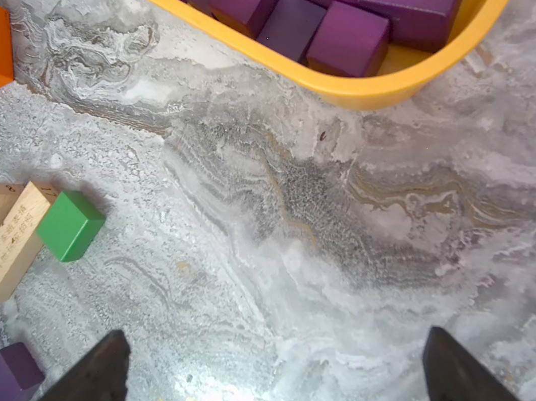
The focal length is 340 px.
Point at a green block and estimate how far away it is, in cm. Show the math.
Location: (73, 220)
Endpoints: (48, 211), (91, 241)
Span in the image = √((91 − 48)² + (241 − 211)²) = 52 px
True span ≈ 3.2 cm
Distance from the camera = focal length × true span ÷ span in the image = 340 × 3.2 ÷ 52 = 20.9 cm
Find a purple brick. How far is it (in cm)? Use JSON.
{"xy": [419, 0], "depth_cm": 15.1}
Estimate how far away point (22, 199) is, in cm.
22.1
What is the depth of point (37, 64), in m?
0.257
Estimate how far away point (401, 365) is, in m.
0.161
